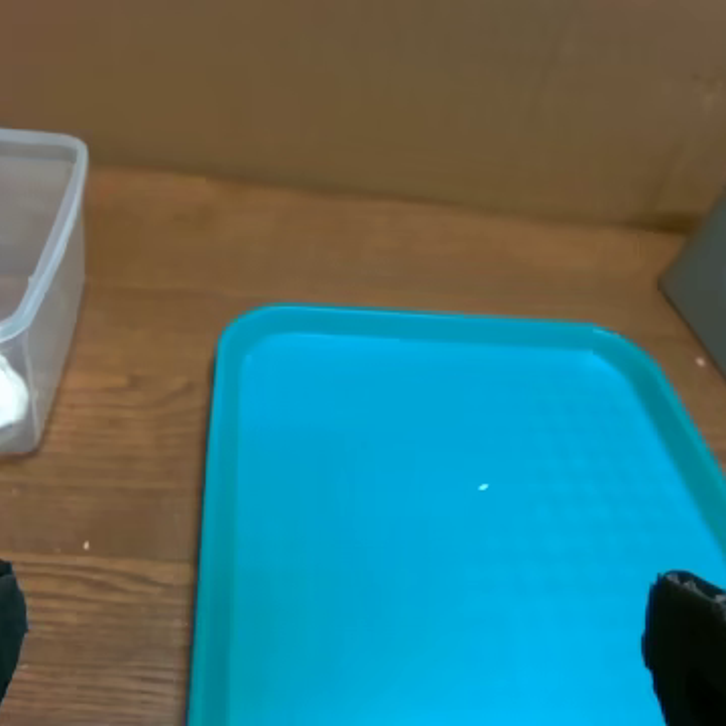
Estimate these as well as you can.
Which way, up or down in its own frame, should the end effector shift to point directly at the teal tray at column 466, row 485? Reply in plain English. In the gripper's own frame, pointing straight at the teal tray at column 466, row 485 requires the gripper to move down.
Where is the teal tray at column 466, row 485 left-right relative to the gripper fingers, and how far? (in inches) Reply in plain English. Measured left/right from the fingertips, the teal tray at column 466, row 485 sits 3.0 in right.
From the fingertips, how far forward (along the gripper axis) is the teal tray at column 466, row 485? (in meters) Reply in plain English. To be level with the teal tray at column 466, row 485, the gripper must still advance 0.236 m.
